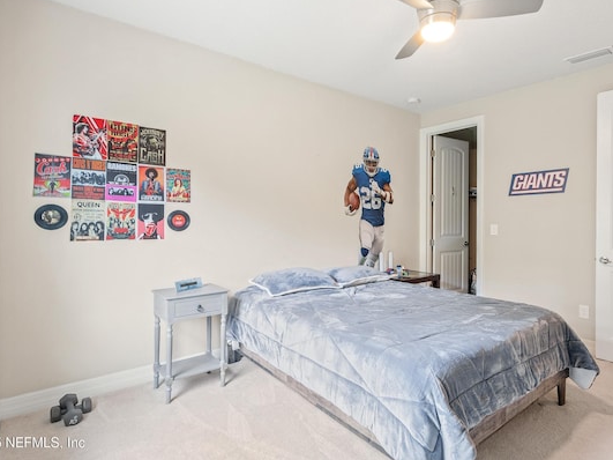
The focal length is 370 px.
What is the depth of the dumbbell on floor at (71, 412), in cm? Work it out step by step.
Opposite edges: (49, 409), (92, 409)
Actual size: about 25.0 cm
Size in pixels = 92 - 49 = 43 px
Distance = focal length * actual size / size in pixels = 370 * 25.0 / 43 = 215.1 cm
